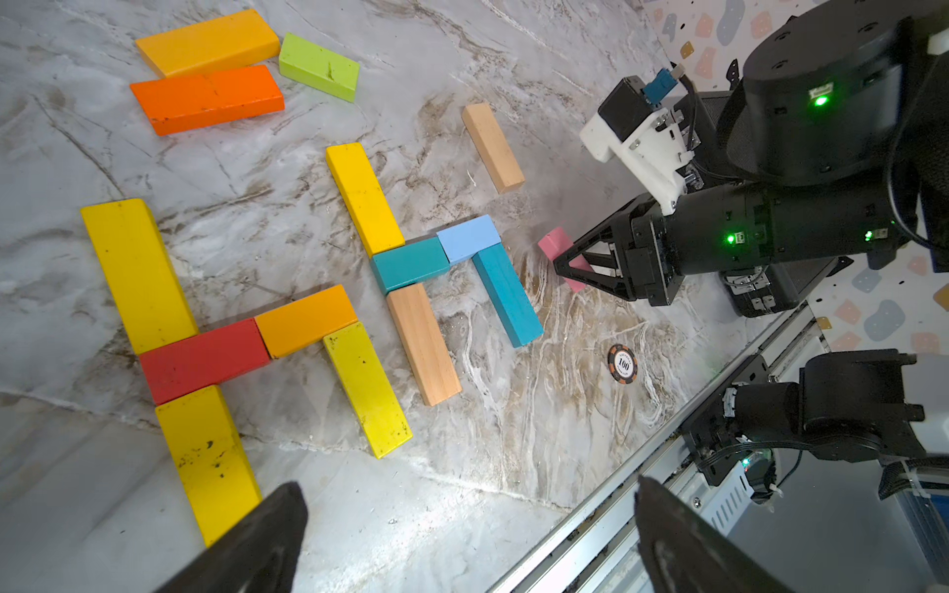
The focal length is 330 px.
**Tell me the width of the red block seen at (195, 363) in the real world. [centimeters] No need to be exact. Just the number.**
3

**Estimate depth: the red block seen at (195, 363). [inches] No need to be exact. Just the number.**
8

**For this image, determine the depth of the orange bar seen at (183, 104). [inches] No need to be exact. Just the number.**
9

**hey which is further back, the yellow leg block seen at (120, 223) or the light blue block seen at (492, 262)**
light blue block

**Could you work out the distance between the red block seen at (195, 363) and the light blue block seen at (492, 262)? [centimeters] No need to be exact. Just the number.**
23

